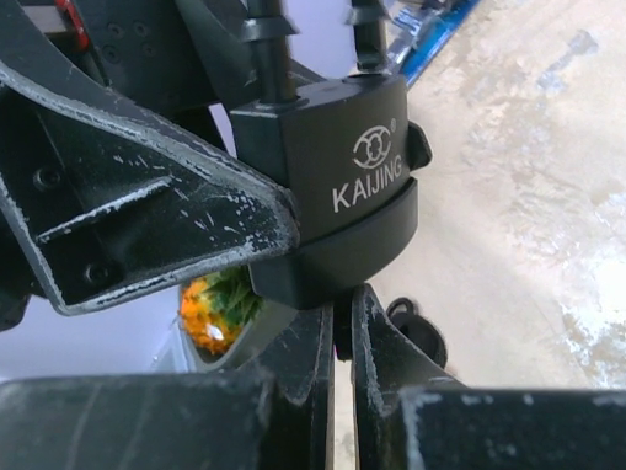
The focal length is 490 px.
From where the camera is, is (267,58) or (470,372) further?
(470,372)

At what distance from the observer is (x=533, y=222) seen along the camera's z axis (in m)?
0.350

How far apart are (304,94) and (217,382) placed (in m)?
0.088

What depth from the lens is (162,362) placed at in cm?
77.5

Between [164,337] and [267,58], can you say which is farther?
[164,337]

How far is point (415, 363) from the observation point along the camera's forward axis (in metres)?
0.083

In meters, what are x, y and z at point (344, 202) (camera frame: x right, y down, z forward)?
(0.008, -0.008, 0.113)

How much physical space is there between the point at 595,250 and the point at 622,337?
0.060 metres

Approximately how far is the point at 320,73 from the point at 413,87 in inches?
7.60

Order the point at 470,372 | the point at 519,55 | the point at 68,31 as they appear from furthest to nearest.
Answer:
the point at 519,55 > the point at 470,372 > the point at 68,31

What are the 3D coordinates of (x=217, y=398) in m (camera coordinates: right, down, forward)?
(-0.007, 0.011, 0.034)

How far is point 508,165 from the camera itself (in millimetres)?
390

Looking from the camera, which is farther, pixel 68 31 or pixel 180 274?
pixel 68 31

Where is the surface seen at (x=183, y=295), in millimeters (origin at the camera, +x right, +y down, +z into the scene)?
(-142, 67, 546)

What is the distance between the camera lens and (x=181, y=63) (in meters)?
0.187

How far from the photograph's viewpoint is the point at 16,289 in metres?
0.249

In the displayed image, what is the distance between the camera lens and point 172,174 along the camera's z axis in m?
0.114

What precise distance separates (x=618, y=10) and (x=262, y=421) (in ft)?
1.481

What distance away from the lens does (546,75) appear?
39.5 cm

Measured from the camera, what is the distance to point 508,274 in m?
0.349

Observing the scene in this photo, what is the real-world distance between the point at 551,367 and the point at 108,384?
319 mm

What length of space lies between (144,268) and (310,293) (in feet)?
0.160

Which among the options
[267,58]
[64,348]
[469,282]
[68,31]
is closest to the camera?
[267,58]
